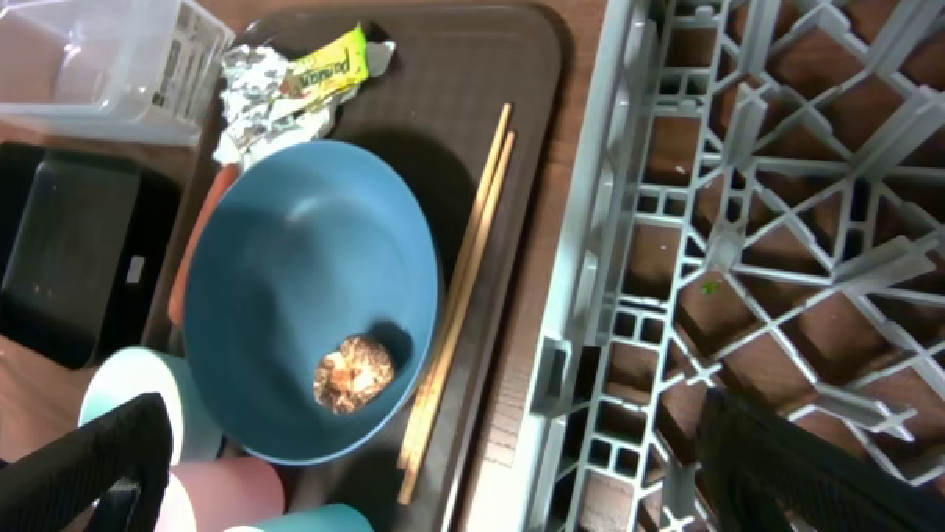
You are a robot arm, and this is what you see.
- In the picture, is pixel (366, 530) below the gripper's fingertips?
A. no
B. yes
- B. yes
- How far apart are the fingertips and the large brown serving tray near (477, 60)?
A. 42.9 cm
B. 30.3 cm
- B. 30.3 cm
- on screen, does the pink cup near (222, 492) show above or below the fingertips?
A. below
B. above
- A. below
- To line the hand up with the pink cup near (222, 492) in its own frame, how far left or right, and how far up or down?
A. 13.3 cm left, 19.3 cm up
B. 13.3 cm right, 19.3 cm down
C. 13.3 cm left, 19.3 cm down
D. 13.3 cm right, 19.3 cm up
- C. 13.3 cm left, 19.3 cm down
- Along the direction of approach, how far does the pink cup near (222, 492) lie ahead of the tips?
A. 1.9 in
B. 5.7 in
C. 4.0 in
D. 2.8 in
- B. 5.7 in
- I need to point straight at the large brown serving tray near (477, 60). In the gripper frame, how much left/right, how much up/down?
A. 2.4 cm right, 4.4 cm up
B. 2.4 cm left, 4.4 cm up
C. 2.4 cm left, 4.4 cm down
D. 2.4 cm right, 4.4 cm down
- A. 2.4 cm right, 4.4 cm up
